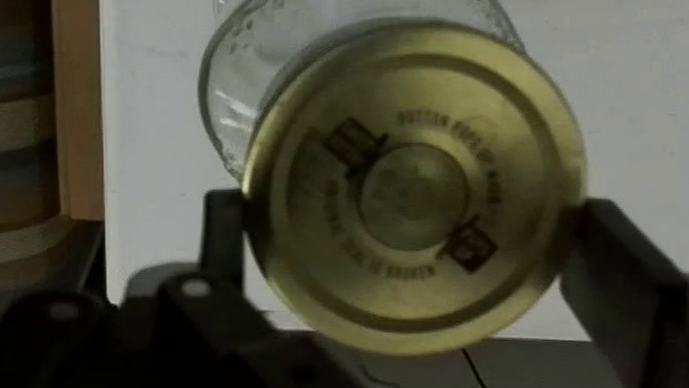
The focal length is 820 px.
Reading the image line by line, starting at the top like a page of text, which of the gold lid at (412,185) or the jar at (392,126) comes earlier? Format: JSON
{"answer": "the jar"}
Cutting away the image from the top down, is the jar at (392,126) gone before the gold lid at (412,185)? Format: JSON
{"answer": "yes"}
